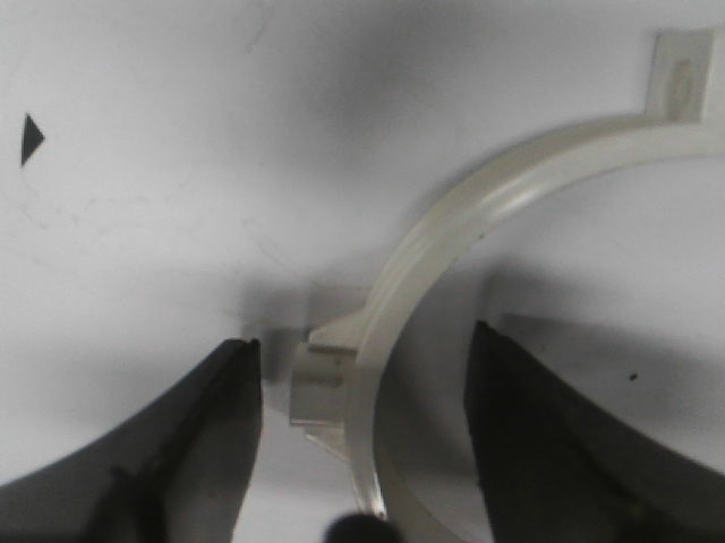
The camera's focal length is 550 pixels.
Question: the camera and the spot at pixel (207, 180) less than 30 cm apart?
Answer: yes

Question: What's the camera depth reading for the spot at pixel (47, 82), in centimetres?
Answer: 11.6 cm

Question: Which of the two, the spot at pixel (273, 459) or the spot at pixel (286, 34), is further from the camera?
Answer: the spot at pixel (273, 459)

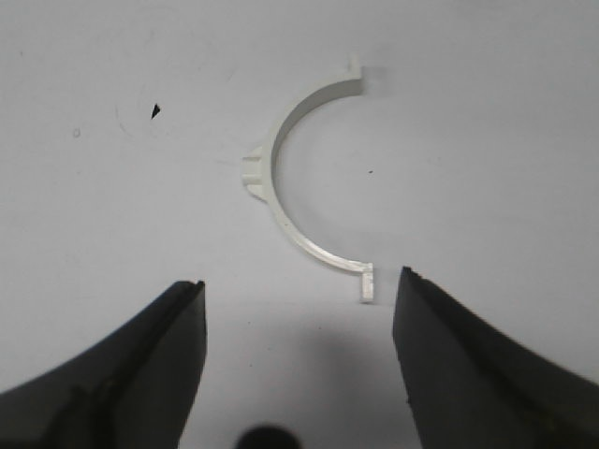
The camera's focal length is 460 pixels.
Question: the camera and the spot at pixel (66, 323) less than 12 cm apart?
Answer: no

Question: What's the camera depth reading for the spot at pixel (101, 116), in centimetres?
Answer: 29.3 cm

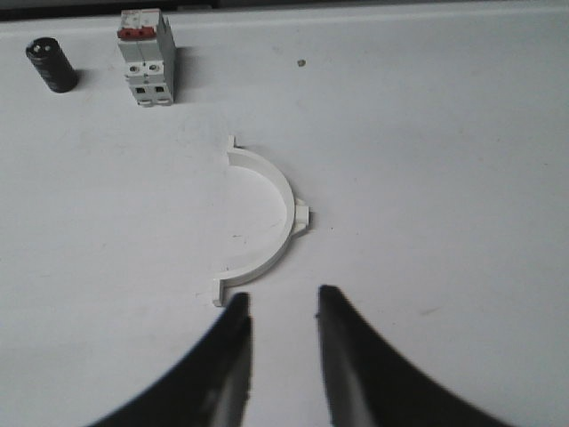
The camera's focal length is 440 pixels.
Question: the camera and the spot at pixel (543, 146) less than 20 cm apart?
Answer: no

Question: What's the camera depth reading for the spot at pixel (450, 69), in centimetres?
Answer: 45.2 cm

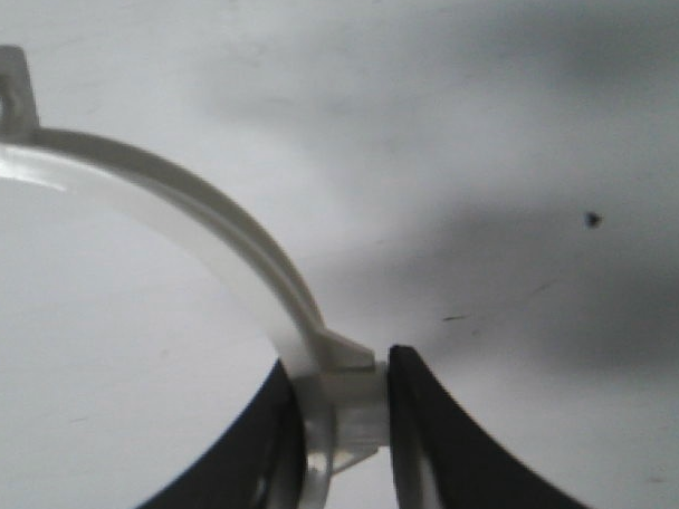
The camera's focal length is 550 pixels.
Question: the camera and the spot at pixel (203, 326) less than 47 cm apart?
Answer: yes

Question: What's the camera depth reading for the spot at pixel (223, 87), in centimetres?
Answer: 18.1 cm

